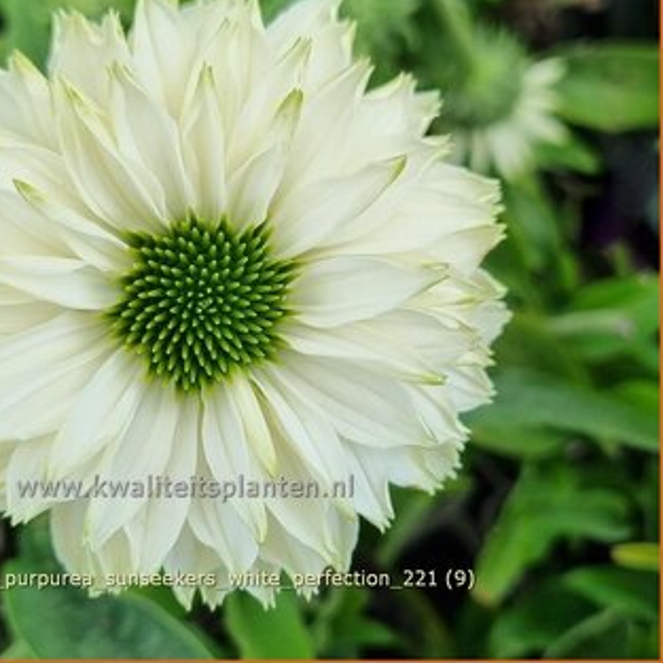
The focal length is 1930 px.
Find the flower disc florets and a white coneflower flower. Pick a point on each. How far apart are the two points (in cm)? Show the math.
Flower disc florets: at (202, 299), depth ≈ 27.1 cm
White coneflower flower: at (191, 287), depth ≈ 26.8 cm
Gap across the image ≈ 0.2 cm
Depth gap = 27.1 − 26.8 = 0.3 cm
Distance = √(gap across the image² + depth gap²) = √(0.2² + 0.3²) = 0.4 cm
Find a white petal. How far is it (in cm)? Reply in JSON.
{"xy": [47, 278], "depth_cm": 25.0}
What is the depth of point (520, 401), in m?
0.32
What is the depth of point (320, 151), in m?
0.26
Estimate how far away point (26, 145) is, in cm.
25.4
